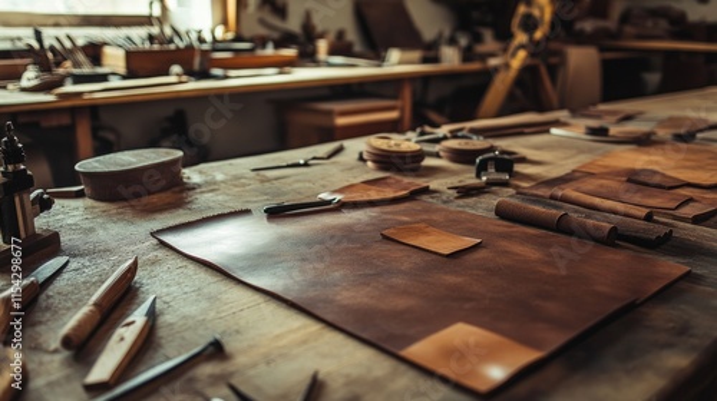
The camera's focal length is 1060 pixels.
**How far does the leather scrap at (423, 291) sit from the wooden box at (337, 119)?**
1.80 metres

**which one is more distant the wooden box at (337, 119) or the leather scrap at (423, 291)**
The wooden box

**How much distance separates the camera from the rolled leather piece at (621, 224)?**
1.28 metres

